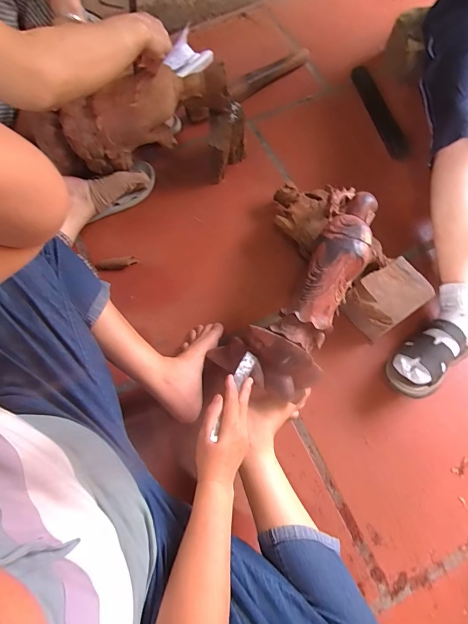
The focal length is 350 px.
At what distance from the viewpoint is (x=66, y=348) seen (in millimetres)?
505

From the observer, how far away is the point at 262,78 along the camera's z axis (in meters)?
0.940

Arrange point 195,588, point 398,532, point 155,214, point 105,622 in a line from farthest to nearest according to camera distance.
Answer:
point 155,214 → point 398,532 → point 195,588 → point 105,622

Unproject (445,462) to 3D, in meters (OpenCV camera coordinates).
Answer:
(0.386, 0.275, 0.645)

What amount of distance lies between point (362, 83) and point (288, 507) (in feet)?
3.221

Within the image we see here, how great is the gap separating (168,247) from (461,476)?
73.9 cm

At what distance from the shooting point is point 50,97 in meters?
0.470

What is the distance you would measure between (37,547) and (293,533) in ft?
1.169

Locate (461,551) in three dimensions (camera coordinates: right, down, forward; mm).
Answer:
(388, 408, 603)

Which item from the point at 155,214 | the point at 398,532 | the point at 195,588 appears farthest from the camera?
the point at 155,214

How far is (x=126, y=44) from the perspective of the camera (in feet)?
1.696

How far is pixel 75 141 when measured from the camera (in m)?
0.703

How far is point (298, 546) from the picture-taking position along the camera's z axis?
47.0 cm

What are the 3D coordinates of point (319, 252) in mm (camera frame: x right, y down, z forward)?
(150, -105, 616)

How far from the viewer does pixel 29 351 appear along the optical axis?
489mm

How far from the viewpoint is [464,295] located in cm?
64.7

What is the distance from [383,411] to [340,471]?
0.450 ft

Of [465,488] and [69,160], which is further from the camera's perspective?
[69,160]

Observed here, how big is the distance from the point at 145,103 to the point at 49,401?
57.3cm

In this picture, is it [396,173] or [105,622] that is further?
[396,173]

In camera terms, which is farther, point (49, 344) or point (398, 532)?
point (398, 532)

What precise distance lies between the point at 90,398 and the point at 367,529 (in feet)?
1.694

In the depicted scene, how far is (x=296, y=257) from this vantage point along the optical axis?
775 millimetres
